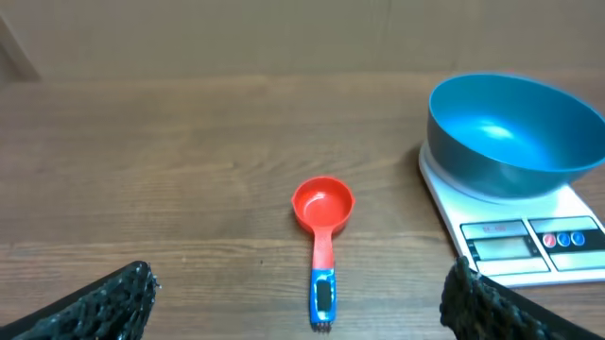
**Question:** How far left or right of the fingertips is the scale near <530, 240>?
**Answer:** right 227 mm

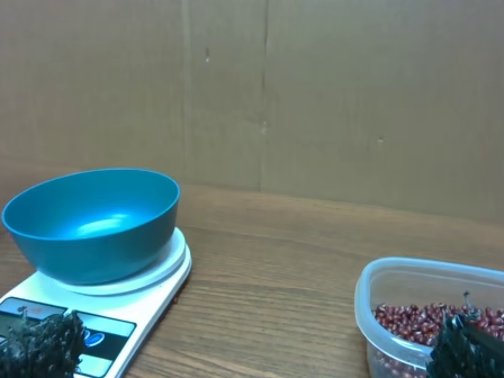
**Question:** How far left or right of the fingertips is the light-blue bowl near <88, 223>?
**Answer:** left 209 mm

